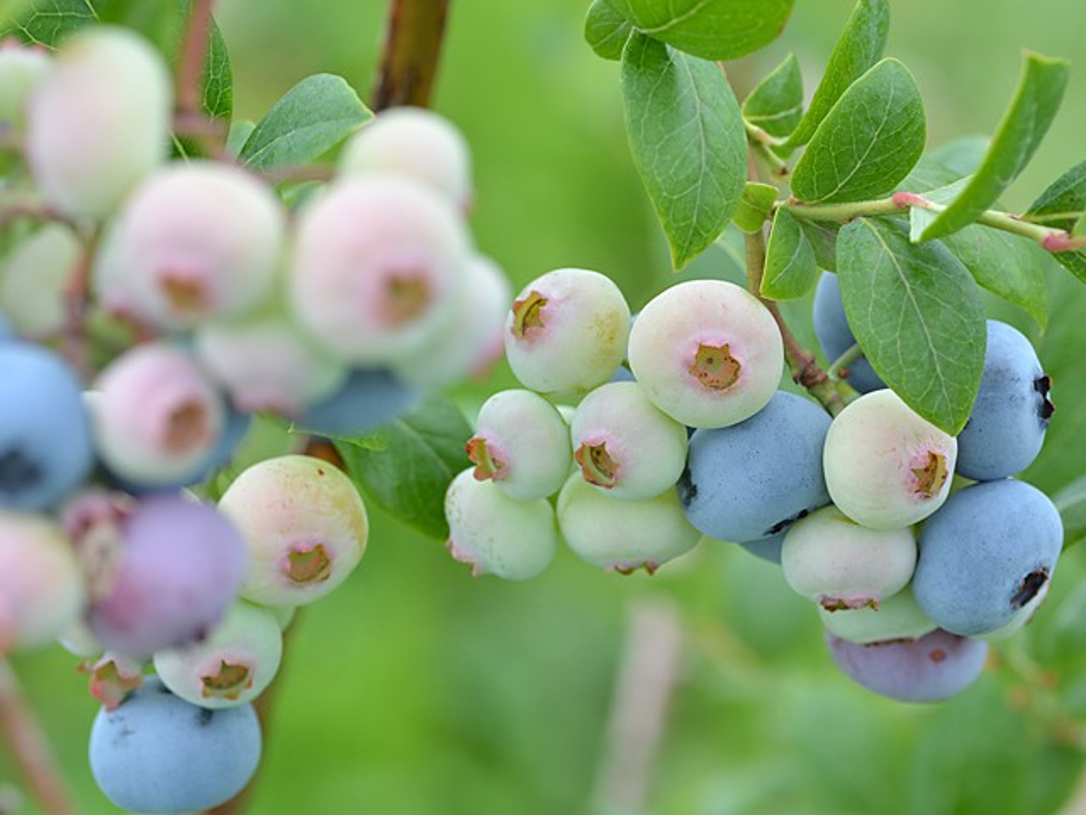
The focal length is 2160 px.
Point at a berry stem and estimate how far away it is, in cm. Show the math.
Location: (920, 202)
Edge pixels: (778, 202), (1083, 240)
Size in pixels = √((1083 − 778)² + (240 − 202)²) = 307 px
True size ≈ 2.9 cm
Depth = focal length × true size / size in pixels = 2160 × 2.9 / 307 = 20.4 cm
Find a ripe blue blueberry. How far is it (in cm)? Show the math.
Location: (912, 664)
Edge pixels: (834, 661), (983, 666)
Size in pixels = √((983 − 834)² + (666 − 661)²) = 149 px
True size ≈ 1.6 cm
Depth = focal length × true size / size in pixels = 2160 × 1.6 / 149 = 23.2 cm
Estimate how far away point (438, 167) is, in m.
0.148
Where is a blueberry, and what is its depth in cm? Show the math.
Location: (1005, 410)
Edge pixels: (991, 479), (1018, 331)
Size in pixels = √((1018 − 991)² + (479 − 331)²) = 150 px
True size ≈ 1.4 cm
Depth = focal length × true size / size in pixels = 2160 × 1.4 / 150 = 20.2 cm
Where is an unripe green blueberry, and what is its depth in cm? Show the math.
Location: (99, 121)
Edge pixels: (68, 214), (128, 29)
Size in pixels = √((128 − 68)² + (214 − 29)²) = 194 px
True size ≈ 1.3 cm
Depth = focal length × true size / size in pixels = 2160 × 1.3 / 194 = 14.5 cm
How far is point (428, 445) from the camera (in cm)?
23.2
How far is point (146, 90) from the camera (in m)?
0.149
